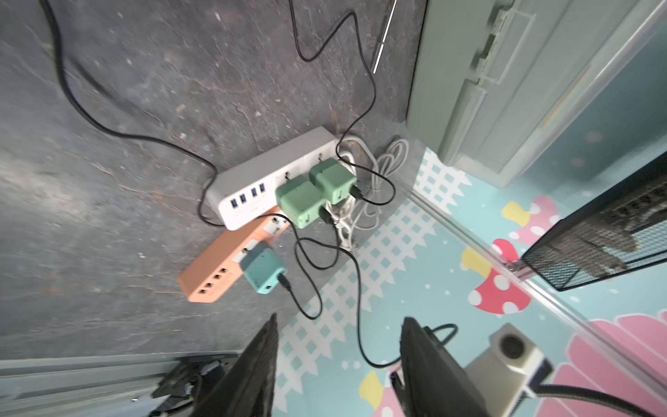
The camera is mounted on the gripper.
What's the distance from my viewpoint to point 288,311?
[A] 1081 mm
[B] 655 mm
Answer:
[B]
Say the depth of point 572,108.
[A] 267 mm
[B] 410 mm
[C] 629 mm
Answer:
[A]
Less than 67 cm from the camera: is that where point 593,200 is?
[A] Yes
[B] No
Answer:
[A]
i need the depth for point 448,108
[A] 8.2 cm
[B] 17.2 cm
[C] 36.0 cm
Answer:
[C]
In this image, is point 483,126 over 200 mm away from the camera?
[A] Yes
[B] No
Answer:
[A]
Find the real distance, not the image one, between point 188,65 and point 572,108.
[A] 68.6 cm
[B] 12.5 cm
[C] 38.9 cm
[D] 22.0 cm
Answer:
[C]
